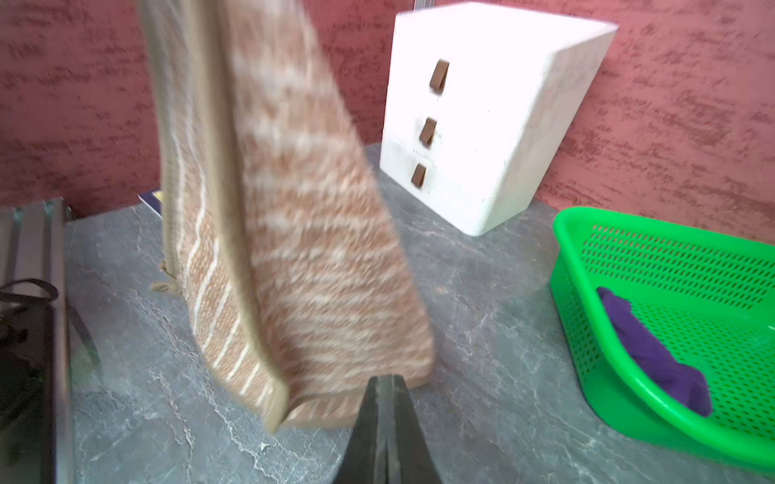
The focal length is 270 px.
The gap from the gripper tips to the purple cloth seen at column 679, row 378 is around 28 centimetres.
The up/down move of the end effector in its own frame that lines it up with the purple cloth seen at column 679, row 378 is 11 centimetres down.
